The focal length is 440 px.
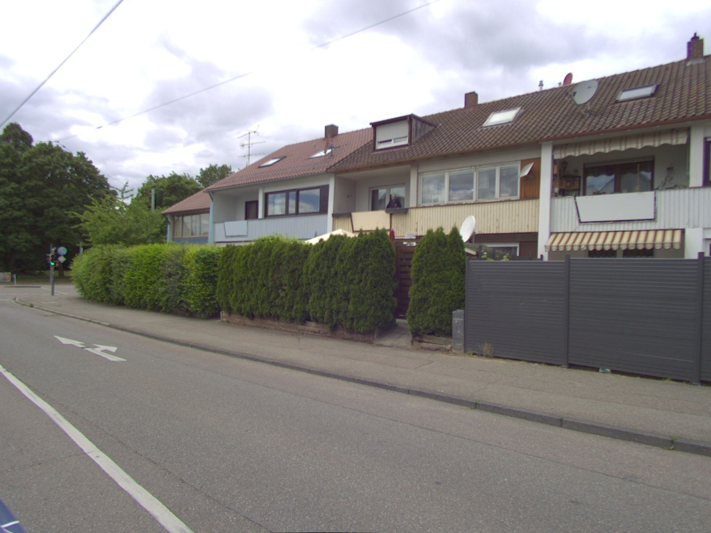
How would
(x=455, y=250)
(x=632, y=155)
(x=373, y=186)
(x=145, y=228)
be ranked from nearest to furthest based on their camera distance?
1. (x=455, y=250)
2. (x=632, y=155)
3. (x=373, y=186)
4. (x=145, y=228)

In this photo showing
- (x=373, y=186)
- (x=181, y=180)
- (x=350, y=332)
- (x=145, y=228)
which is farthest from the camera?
(x=181, y=180)

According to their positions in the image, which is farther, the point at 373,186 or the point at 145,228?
the point at 145,228

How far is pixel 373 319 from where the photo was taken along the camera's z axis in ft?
33.6

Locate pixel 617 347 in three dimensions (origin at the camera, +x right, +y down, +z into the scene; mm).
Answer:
(4224, 1272, 7474)

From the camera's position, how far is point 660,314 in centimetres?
714

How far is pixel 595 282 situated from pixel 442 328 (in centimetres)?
295

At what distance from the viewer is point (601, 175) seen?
1931cm

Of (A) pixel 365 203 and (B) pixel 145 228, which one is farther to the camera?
(B) pixel 145 228

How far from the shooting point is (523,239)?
50.0 feet

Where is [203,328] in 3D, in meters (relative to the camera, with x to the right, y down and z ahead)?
(-4.59, 1.83, 13.08)

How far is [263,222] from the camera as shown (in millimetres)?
22770

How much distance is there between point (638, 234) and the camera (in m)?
13.3

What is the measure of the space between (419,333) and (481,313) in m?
1.46

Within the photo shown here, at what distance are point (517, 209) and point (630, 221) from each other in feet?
10.6

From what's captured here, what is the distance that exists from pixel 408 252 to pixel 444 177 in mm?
7150

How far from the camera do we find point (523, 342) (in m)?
8.42

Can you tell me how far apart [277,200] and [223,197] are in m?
4.56

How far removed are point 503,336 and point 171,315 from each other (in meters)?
13.2

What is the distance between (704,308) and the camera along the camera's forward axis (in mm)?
6858

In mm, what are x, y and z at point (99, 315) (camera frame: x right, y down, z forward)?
(-10330, 1925, 17252)

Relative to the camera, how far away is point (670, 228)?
13.2m

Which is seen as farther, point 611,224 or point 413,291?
point 611,224
